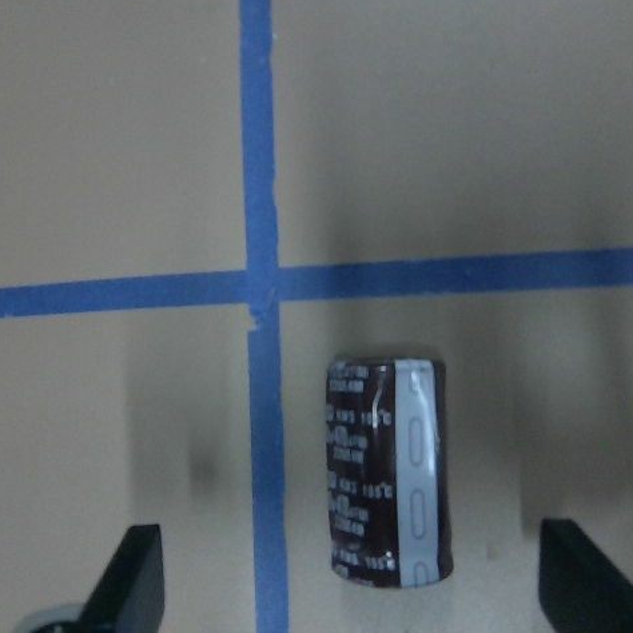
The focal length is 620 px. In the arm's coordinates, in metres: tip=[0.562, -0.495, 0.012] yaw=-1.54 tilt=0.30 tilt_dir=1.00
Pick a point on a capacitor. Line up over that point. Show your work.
Capacitor: pixel (389, 472)
Where the gripper would land: (345, 536)
Error right in the picture ≈ 0.014 m
Error up in the picture ≈ 0.021 m
Picture right, in the arm's axes = (cos(yaw), sin(yaw)) = (cos(-1.54), sin(-1.54)) = (0.031, -1.000)
Picture up, in the arm's axes = (-sin(yaw), cos(yaw)) = (1.000, 0.031)
Move = error right × picture right + error up × picture up = 0.014 × (0.031, -1.000) + 0.021 × (1.000, 0.031) = (0.021, -0.013) m
Goal = tip + move = (0.562, -0.495) + (0.021, -0.013) = (0.583, -0.508) m
Distance to move = √(0.021² + (-0.013)²) = 0.025 m
Lined up before moving (within 0.02 m)? 0.025 ≥ 0.02, so no
